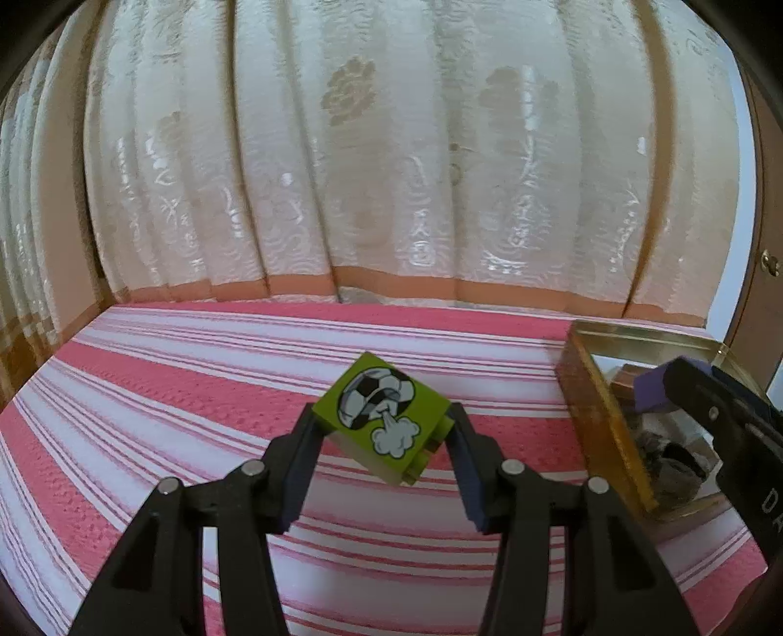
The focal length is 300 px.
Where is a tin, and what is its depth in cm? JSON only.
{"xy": [601, 430], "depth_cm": 15.4}
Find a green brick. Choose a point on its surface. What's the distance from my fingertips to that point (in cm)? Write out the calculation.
Where the fingertips would meet: pixel (382, 413), depth ≈ 13.1 cm
Green brick: pixel (381, 416), depth ≈ 9.7 cm
Forward = object depth - fingertip depth = 9.7 - 13.1 = -3.4 cm
Right of the fingertips ≈ 0.0 cm
Down from the fingertips ≈ -0.8 cm
Total distance = sqrt(forward^2 + right^2 + down^2) = sqrt((-3.4)^2 + 0.0^2 + (-0.8)^2) = 3.5 cm
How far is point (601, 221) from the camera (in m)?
0.288
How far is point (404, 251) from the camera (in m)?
0.339
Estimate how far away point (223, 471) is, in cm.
16.9
